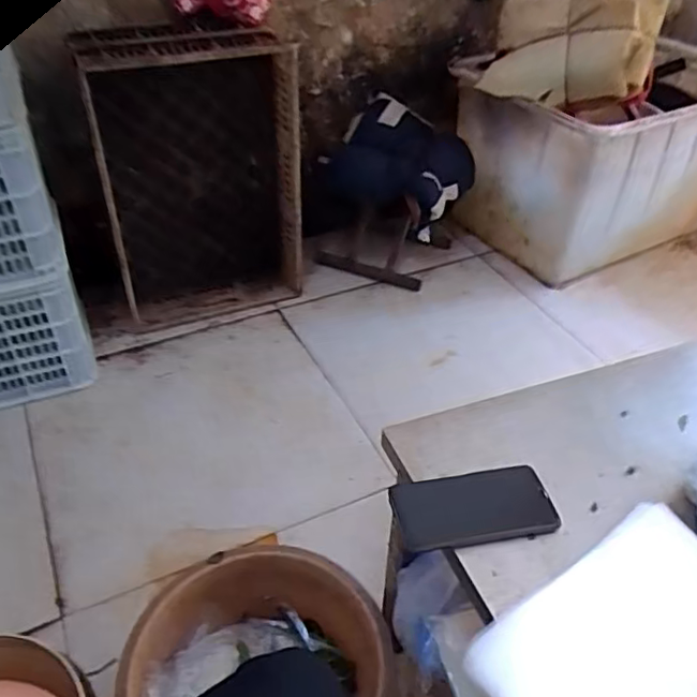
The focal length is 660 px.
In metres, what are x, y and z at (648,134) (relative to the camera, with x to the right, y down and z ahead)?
(0.647, -0.461, 1.418)

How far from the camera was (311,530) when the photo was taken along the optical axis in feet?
3.648

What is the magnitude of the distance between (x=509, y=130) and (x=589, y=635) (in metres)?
1.328

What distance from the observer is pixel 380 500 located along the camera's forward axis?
1.140 metres

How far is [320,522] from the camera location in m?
1.120

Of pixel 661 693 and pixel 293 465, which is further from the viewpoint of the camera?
pixel 293 465

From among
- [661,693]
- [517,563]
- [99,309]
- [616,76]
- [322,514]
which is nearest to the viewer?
[661,693]

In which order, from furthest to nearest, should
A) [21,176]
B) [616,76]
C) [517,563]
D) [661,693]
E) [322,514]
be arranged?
1. [616,76]
2. [322,514]
3. [21,176]
4. [517,563]
5. [661,693]

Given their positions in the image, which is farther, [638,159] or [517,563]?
[638,159]

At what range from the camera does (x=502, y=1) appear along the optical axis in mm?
1553

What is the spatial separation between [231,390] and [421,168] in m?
0.641

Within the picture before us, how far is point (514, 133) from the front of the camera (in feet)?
5.253

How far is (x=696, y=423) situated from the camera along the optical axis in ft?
2.417

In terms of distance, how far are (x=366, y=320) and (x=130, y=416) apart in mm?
556

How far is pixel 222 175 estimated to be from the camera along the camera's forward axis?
4.487 feet

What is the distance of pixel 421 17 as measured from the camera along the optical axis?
1.578 m

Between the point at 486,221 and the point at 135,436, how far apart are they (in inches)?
38.96

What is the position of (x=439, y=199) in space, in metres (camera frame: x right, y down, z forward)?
(0.199, -0.325, 1.441)

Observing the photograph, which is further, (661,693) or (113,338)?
(113,338)

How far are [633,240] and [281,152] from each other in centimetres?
99.2

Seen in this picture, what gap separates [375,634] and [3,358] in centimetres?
84.6

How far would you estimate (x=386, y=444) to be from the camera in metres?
0.699

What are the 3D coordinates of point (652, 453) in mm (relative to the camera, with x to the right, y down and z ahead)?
(325, 112, 703)
